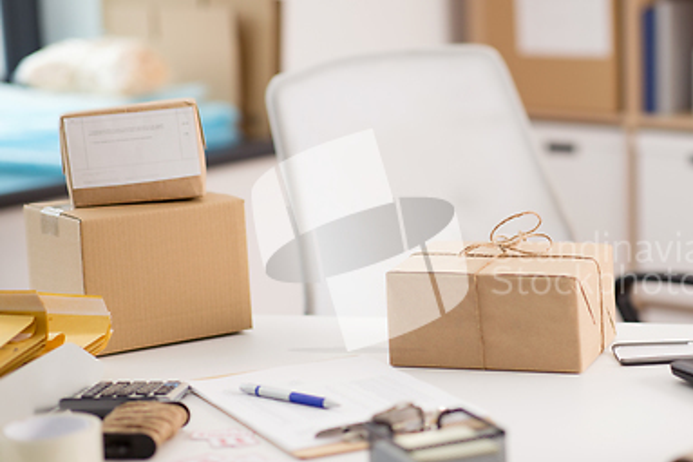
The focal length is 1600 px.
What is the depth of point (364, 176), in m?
2.209
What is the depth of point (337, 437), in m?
1.576
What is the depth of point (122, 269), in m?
1.874
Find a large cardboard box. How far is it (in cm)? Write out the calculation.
Position in the image: (502, 308)
Endpoints: (389, 314), (614, 303)
Apparent span = sqrt((614 - 389)^2 + (314 - 303)^2) = 225 px
Real span: about 24.3 cm
Depth = focal length * real span / apparent span = 1600 * 24.3 / 225 = 172.8 cm
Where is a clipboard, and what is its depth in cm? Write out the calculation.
Position in the image: (324, 381)
Endpoints: (205, 399), (480, 410)
Apparent span = sqrt((480 - 205)^2 + (410 - 399)^2) = 275 px
Real span: about 28.9 cm
Depth = focal length * real span / apparent span = 1600 * 28.9 / 275 = 168.1 cm
